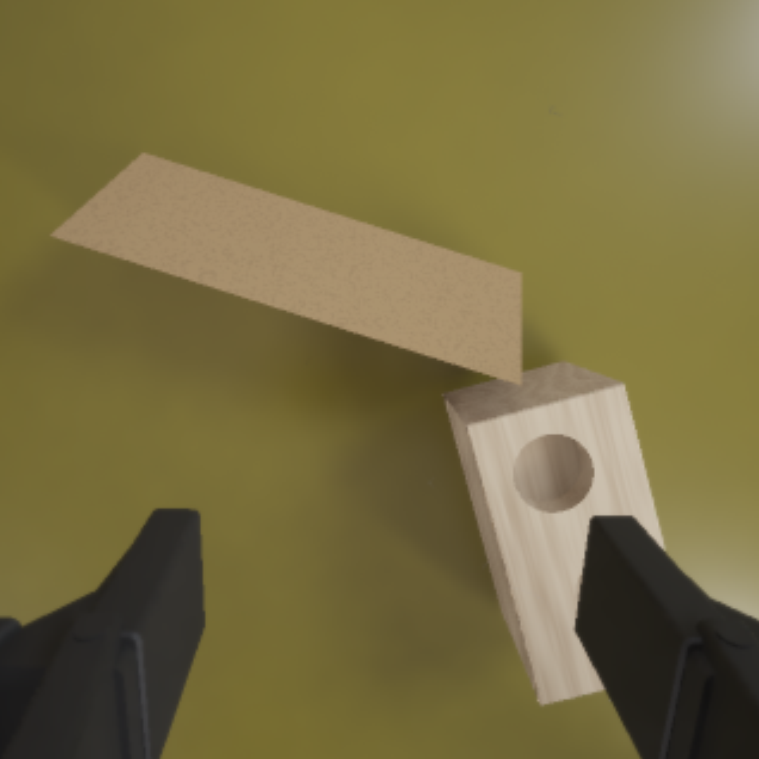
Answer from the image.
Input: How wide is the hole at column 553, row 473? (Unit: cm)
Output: 2.3
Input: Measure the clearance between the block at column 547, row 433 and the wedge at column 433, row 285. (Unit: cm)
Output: 0.6
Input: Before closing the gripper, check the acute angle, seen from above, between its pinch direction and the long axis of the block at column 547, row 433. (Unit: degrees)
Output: 73
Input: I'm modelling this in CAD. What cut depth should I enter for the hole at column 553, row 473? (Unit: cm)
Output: 0.9
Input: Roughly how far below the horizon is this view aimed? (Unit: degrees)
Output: 80
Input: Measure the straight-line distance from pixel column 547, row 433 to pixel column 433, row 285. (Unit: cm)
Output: 5.9
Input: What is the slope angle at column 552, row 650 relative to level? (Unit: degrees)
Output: 0
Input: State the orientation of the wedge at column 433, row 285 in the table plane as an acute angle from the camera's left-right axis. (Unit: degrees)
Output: 18
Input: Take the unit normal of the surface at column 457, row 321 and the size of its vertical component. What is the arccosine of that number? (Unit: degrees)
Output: 50
